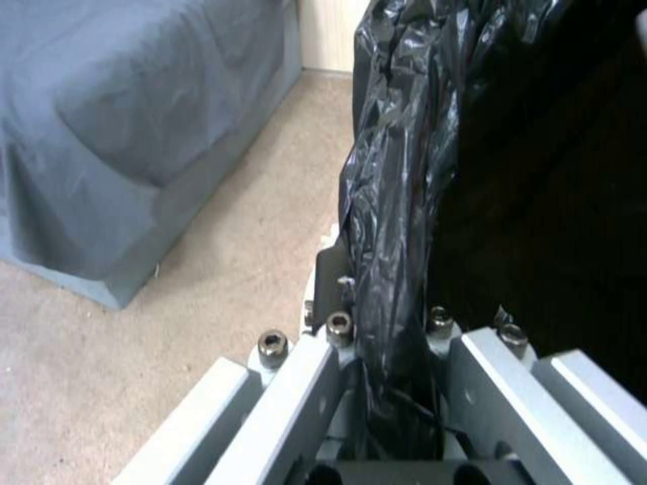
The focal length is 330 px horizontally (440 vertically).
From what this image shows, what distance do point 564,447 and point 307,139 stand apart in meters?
0.801

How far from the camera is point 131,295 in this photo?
0.587 metres

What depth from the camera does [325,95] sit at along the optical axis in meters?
0.941

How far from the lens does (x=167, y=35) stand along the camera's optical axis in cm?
52.0

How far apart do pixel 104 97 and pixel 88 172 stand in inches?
3.21

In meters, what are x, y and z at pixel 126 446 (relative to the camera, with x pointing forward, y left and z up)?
(0.442, 0.266, -0.200)

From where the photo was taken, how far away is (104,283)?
0.529 metres

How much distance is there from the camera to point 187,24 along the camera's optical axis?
552 mm

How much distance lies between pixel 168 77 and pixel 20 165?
0.710 ft

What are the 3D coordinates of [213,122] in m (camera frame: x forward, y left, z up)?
(0.621, 0.209, 0.176)

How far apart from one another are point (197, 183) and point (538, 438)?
69.6 centimetres

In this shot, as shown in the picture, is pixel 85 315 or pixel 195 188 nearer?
pixel 85 315

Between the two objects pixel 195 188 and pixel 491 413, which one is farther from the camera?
pixel 195 188

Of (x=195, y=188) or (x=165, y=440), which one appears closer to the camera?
(x=165, y=440)

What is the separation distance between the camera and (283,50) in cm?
84.5

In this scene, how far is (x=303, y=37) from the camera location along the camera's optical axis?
3.283ft

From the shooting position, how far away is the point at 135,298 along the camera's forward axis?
23.27 inches

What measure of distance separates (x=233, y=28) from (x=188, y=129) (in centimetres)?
19.4

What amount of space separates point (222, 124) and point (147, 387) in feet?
1.232

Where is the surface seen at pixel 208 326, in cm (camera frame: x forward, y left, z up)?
(54.1, 18.9, -9.7)

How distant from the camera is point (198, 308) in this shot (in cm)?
56.5

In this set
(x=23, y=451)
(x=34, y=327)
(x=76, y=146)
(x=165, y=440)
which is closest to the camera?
(x=165, y=440)

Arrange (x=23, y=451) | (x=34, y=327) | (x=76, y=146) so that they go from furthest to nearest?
(x=34, y=327) > (x=23, y=451) > (x=76, y=146)
